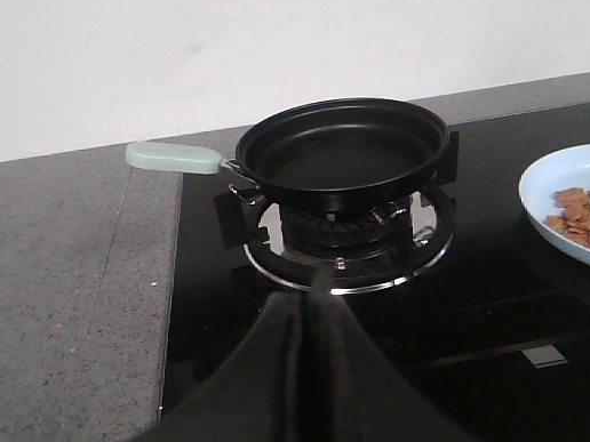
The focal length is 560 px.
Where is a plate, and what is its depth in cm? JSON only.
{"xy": [587, 166], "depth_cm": 51.1}
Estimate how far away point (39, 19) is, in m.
0.613
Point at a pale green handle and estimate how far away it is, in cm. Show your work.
Pixel: (157, 157)
Edge pixels: (125, 153), (220, 162)
Size in the image = sqrt((220 - 125)**2 + (162 - 153)**2) = 95 px
Real size ~ 6.3 cm
Distance = focal length * real size / size in the image = 560 * 6.3 / 95 = 37.1 cm
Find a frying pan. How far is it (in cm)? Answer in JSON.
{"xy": [342, 157], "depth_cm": 47.6}
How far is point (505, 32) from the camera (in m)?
0.705
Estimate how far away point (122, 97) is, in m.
0.671
